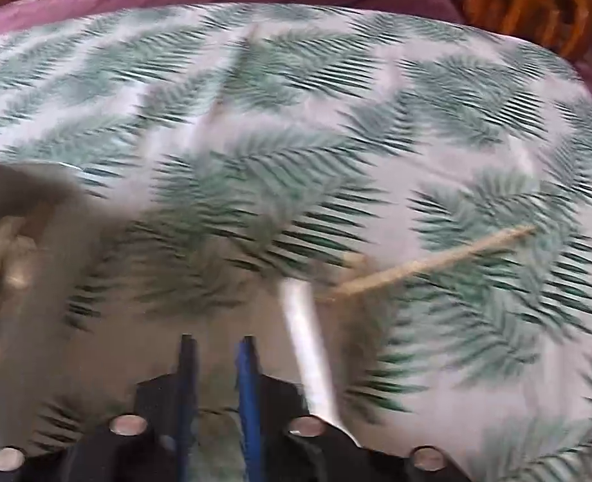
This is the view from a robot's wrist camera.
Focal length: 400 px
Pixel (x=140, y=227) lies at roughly twenty-eight centimetres from the camera.
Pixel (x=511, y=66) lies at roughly forty-four centimetres from the camera.
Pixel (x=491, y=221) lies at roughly twenty-nine centimetres from the camera.
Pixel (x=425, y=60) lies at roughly forty-two centimetres from the camera.
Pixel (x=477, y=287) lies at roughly twenty-six centimetres from the camera.
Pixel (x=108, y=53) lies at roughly forty-four centimetres from the camera.
